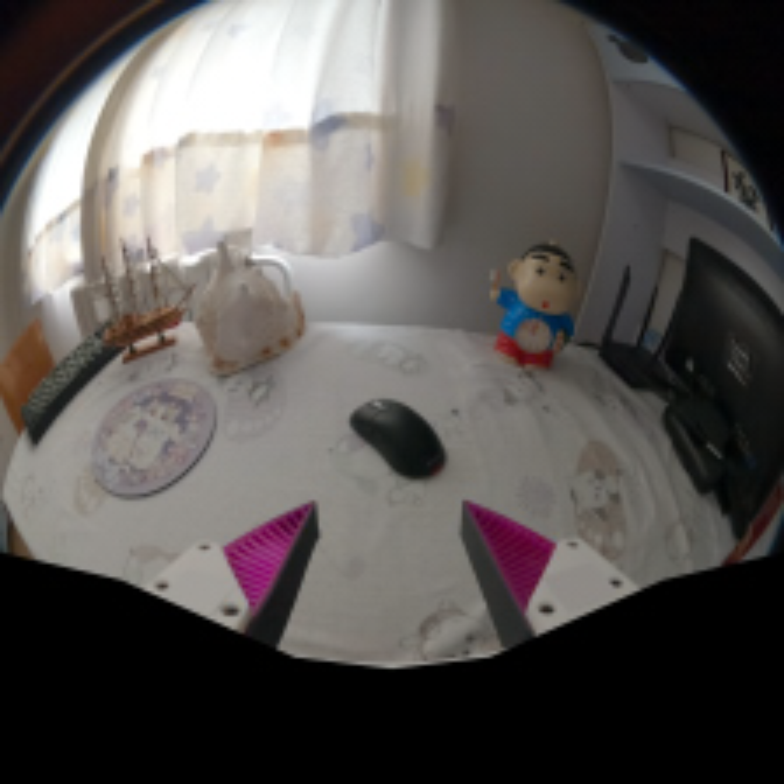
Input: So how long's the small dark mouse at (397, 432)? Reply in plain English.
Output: The true length of the small dark mouse at (397, 432), not its pixel size, is 11.2 cm.
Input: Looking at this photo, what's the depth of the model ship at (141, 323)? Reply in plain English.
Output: The distance from the camera to the model ship at (141, 323) is 40.6 cm.
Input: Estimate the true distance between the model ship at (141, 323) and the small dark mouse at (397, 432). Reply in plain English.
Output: The model ship at (141, 323) and the small dark mouse at (397, 432) are 50.0 cm apart.
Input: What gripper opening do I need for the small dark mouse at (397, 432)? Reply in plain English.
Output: The estimated width of the small dark mouse at (397, 432) is 5.9 cm.
